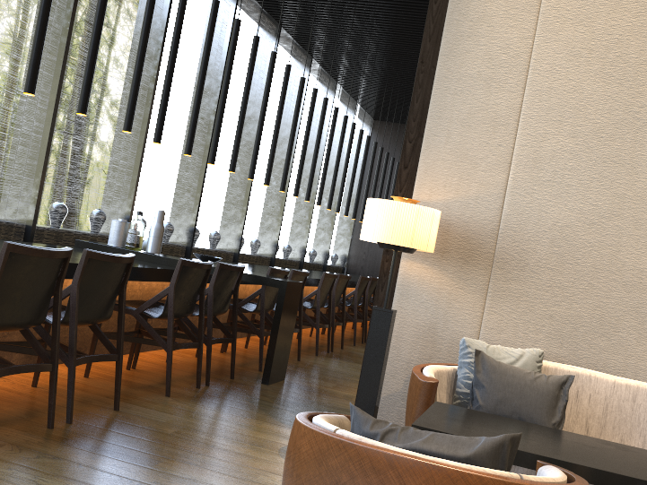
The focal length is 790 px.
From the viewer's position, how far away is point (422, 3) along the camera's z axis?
8.90 meters

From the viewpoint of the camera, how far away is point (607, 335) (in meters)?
3.94

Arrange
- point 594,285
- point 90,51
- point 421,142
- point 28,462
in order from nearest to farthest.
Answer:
point 28,462 < point 594,285 < point 421,142 < point 90,51

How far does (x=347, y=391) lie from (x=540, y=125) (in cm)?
280

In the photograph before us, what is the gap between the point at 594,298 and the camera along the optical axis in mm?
3968

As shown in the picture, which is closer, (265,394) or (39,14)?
(39,14)

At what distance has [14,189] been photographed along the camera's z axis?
21.5ft

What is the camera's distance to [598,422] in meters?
3.71

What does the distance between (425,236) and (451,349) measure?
698 millimetres

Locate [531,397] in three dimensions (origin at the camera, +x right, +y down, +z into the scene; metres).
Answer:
(0.93, 0.69, 3.52)

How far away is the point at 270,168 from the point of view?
8135 millimetres

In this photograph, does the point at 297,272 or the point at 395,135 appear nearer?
the point at 297,272

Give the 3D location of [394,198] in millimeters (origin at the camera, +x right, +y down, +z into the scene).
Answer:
(352, -218, 3947)

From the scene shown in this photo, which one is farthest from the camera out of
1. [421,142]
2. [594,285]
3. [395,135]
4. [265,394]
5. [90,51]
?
[395,135]

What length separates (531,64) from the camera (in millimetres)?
4128

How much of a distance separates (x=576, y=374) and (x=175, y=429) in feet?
6.54

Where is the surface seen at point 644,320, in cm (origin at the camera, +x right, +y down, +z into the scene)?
(158, 38, 390)

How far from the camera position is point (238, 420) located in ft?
14.5

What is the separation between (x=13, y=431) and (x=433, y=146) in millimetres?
2481

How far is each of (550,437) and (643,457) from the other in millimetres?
317

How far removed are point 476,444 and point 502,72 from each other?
2.75 metres

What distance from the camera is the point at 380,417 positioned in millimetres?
4223

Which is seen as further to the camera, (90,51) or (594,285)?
(90,51)
